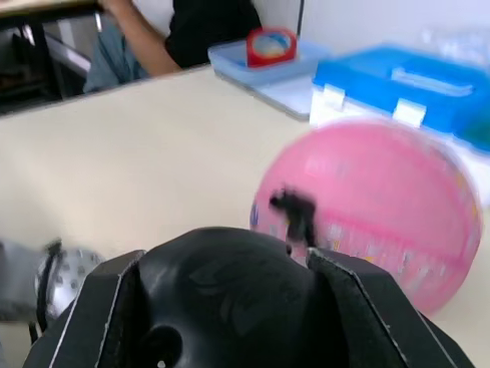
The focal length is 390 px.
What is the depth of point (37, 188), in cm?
54.1
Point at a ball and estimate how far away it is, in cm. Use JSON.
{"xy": [397, 203], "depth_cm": 25.3}
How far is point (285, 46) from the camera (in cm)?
78.1
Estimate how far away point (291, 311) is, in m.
0.075
